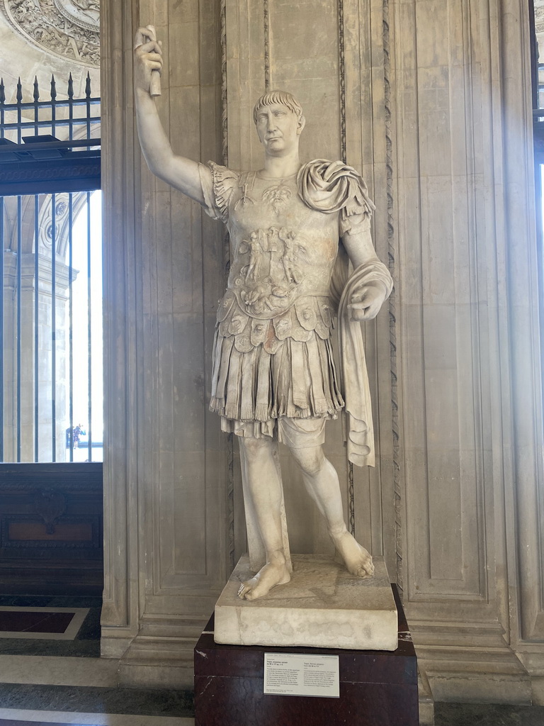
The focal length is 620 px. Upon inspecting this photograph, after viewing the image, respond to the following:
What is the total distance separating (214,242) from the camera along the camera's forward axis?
3.82 m

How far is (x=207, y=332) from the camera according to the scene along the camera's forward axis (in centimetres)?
382

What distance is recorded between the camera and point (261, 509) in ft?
9.45

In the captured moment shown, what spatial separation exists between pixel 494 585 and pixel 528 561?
24cm

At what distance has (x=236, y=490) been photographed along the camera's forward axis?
3.73 m

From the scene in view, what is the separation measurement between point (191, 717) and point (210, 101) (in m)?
3.56

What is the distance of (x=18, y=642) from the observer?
4.05 metres

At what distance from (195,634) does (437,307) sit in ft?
7.94

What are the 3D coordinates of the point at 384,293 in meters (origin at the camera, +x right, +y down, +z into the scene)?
(0.49, -0.30, 2.70)

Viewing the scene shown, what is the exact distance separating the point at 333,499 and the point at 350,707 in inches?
33.8

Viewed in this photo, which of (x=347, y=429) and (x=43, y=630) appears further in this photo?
(x=43, y=630)

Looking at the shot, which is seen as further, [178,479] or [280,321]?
[178,479]

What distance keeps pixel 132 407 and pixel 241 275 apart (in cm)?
146

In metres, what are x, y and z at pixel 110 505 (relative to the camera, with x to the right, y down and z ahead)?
(-1.02, 0.90, 3.90)

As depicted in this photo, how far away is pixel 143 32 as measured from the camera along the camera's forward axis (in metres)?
2.70

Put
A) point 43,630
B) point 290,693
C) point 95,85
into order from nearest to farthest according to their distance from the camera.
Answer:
point 290,693 < point 43,630 < point 95,85

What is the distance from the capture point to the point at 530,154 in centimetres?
368

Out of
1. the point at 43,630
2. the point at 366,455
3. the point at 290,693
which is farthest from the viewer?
the point at 43,630

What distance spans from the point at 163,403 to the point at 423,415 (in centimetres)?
158

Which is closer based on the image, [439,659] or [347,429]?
[347,429]

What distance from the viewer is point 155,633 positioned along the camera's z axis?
372 centimetres

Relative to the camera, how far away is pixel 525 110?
12.1 feet

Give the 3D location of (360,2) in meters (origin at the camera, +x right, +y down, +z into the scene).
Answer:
(0.53, -2.15, 3.69)
